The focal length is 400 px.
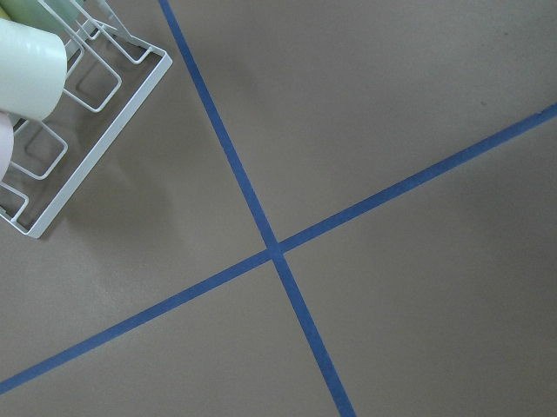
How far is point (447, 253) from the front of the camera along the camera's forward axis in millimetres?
298

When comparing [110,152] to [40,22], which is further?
[110,152]

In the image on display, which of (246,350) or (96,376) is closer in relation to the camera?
(246,350)

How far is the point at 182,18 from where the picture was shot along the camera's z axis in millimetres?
441

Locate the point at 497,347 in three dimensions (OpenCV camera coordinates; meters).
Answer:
(0.146, 0.092, 0.271)

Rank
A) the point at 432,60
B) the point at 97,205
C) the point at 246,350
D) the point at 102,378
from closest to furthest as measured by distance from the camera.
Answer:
the point at 246,350 < the point at 102,378 < the point at 432,60 < the point at 97,205

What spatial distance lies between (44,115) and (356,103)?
0.26m

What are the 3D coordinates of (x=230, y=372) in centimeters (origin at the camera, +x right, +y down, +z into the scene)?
(-3.7, 12.3, 30.7)

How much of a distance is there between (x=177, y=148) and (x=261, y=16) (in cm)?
16.4

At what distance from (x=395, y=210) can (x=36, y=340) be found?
32.7cm

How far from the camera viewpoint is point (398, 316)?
29.2cm

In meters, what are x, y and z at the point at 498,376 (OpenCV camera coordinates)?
(0.144, 0.109, 0.265)

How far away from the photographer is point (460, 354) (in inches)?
10.81

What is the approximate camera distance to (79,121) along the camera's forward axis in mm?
423

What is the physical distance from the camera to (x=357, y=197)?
32.8 cm

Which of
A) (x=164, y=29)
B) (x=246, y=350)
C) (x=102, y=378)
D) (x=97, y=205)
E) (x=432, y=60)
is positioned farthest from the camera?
(x=164, y=29)

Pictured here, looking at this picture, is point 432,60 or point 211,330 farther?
point 432,60

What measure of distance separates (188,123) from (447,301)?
27.6 cm

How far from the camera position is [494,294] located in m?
0.28

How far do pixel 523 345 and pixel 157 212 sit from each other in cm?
30.3

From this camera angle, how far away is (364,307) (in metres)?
0.30

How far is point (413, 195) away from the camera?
318 millimetres

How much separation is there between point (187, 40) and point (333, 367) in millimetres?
352
